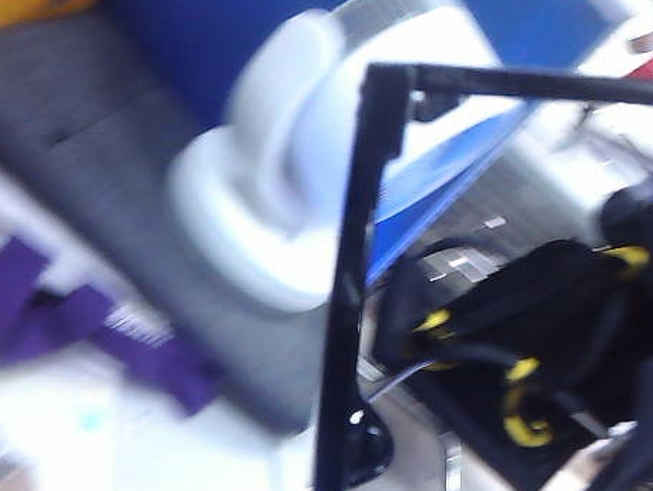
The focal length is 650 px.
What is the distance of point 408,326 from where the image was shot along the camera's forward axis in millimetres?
1497

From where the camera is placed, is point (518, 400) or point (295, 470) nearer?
point (295, 470)

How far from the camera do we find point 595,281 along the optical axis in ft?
4.649

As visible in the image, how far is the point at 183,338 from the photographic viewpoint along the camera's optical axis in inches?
20.99

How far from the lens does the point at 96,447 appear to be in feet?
1.489

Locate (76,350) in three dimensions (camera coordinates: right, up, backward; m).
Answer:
(-0.186, -0.079, -0.501)

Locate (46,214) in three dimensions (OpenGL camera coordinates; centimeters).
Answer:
(-20.8, 2.3, -50.4)

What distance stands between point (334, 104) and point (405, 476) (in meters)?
1.603

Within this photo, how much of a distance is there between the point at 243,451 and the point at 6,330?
20.6 centimetres

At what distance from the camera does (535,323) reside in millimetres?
1408

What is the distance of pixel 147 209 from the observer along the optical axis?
0.570m

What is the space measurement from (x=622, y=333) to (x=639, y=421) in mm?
198

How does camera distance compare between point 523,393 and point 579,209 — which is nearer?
point 523,393

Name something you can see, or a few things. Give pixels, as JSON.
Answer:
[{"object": "glasses", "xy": [352, 304]}]

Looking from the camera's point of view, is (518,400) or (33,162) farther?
(518,400)

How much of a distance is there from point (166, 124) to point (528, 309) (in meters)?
0.989

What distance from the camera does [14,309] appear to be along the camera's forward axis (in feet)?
1.440

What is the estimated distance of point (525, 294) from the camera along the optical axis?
1413 millimetres
